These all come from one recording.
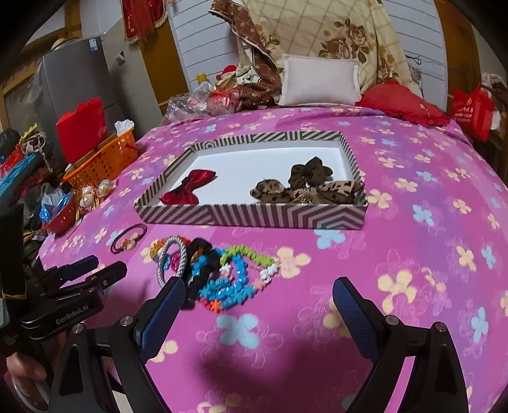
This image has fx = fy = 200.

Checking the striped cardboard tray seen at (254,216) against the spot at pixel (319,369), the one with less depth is the spot at pixel (319,369).
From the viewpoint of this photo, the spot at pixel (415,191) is 229 mm away.
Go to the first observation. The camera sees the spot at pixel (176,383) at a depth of 121 mm.
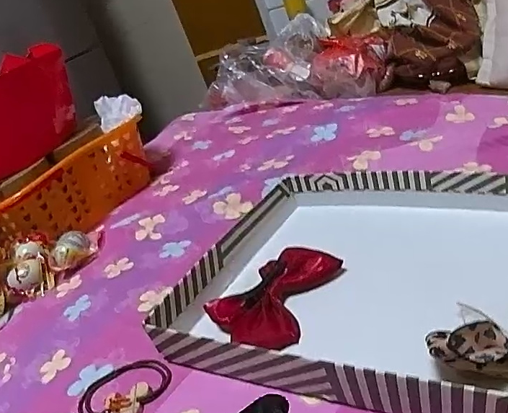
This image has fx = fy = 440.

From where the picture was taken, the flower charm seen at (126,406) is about 276 mm away.
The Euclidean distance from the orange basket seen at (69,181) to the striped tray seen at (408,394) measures 583 mm.
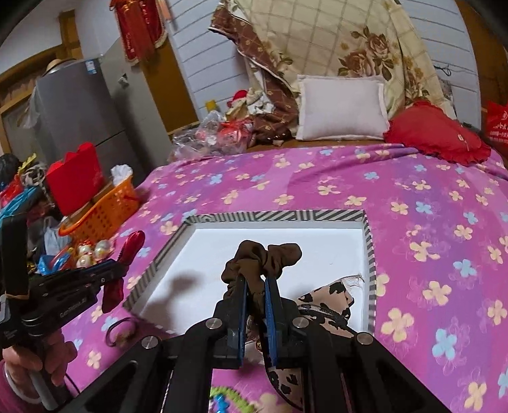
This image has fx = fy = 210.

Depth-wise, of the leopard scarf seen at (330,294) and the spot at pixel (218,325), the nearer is the spot at pixel (218,325).
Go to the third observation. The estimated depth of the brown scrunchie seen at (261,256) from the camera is 138 mm.
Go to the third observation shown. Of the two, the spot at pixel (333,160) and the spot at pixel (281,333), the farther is the spot at pixel (333,160).
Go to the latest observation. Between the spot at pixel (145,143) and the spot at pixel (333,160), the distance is 1645 mm.
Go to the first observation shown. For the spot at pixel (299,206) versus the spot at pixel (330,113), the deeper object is the spot at pixel (330,113).
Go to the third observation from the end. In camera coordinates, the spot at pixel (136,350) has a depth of 52 mm.
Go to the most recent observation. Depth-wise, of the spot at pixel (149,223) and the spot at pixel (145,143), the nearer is the spot at pixel (149,223).
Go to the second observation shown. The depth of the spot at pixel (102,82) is 1502 mm.
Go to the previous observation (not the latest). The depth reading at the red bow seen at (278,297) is 334 mm.
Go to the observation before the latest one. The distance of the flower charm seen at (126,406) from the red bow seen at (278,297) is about 139 mm.
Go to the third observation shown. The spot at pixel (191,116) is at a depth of 1293 mm.
